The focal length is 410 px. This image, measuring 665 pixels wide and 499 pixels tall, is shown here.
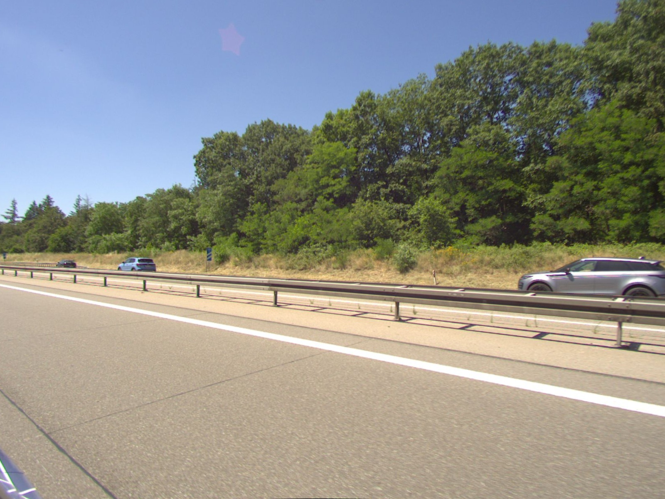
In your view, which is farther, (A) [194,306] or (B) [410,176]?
(B) [410,176]

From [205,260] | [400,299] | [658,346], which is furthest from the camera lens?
[205,260]

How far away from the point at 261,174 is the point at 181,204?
69.1ft

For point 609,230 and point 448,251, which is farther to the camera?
point 609,230

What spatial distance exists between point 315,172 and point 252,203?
45.1 feet

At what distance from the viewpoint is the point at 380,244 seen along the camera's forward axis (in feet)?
125

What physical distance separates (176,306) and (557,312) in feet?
30.6

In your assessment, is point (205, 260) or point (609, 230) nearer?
point (609, 230)

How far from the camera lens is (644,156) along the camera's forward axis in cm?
2984

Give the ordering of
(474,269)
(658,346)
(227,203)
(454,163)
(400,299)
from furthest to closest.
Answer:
(227,203)
(454,163)
(474,269)
(400,299)
(658,346)

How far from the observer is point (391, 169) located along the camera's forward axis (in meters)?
46.5

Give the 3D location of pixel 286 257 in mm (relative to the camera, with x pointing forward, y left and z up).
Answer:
(42506, 4688, -819)

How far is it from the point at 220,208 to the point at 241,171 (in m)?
6.47

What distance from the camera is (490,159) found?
39.2 meters

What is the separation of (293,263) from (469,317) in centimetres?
3158

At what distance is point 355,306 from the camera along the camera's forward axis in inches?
470

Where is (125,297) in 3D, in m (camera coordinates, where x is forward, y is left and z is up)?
(14.26, 7.20, -1.63)

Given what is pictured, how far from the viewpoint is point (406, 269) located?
105 feet

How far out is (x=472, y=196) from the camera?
136 ft

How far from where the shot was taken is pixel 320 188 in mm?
50748

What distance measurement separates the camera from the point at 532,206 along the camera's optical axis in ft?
121

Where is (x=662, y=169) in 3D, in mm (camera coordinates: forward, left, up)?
(29329, -22858, 5363)

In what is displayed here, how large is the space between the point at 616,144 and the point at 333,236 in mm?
23027
